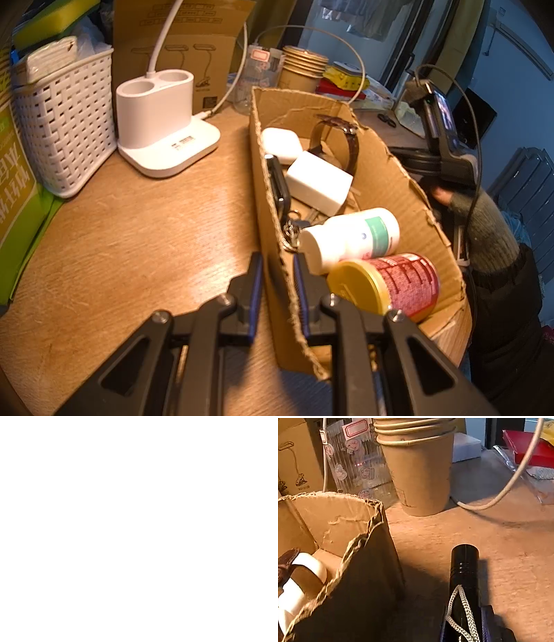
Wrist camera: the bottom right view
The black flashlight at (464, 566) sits 0.130 metres from the camera.
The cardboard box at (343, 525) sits 0.141 metres from the camera.
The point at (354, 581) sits 0.089 metres from the camera.
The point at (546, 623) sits 0.102 metres from the camera.
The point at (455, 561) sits 0.137 metres from the camera.
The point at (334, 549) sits 0.174 metres from the camera.
